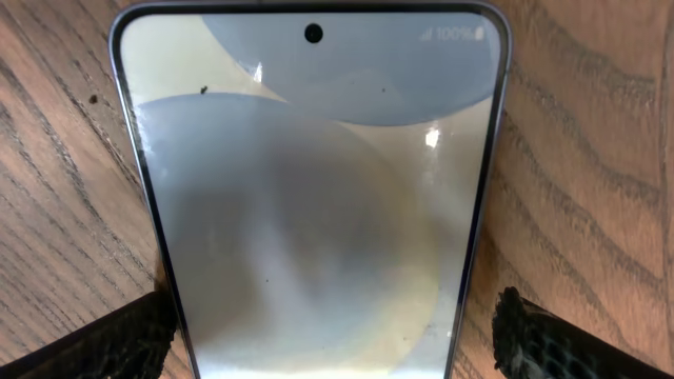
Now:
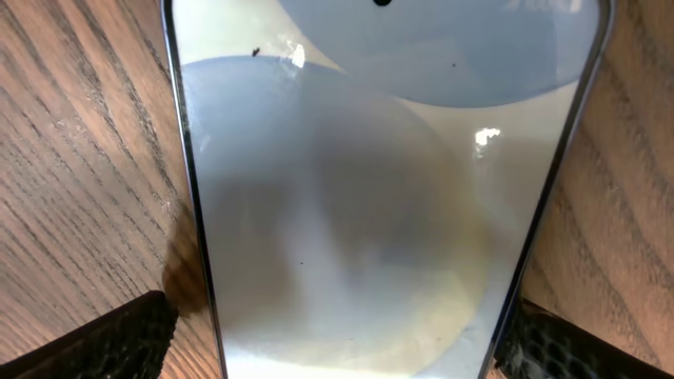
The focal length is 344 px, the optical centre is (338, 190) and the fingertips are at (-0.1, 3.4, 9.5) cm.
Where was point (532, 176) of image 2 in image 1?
[467, 177]
